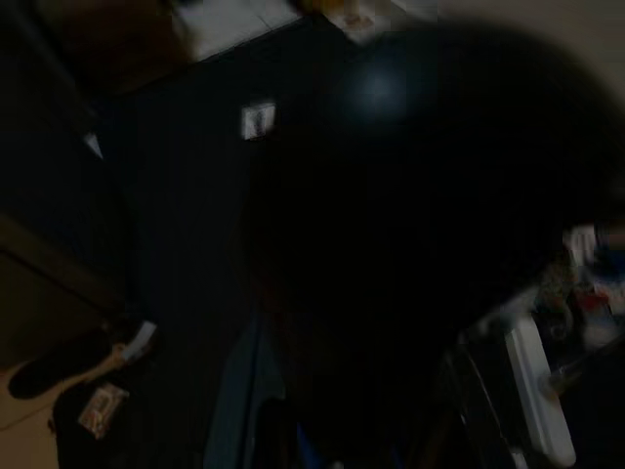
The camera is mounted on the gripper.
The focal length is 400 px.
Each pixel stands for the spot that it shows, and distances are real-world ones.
[request] Please give distance of pixel (x=103, y=391) from pixel (x=532, y=338).
[reply] 0.798 m
[request] Find the depth of pixel (x=17, y=427).
[reply] 0.810 m
[request] I need to know which of pixel (x=532, y=338) and pixel (x=103, y=391) is farther from the camera.
[reply] Pixel (x=103, y=391)
[request] Range to pixel (x=260, y=357)?
[reply] 0.076 m
[request] Please report the distance between the lens and pixel (x=112, y=454).
[reply] 0.743 m
[request] Pixel (x=607, y=309) is how far from pixel (x=112, y=454)?
[reply] 0.957 m
[request] How far does the camera sit from pixel (x=93, y=420)?
[reply] 0.770 m
[request] the depth at pixel (x=607, y=309)?
[reply] 0.715 m
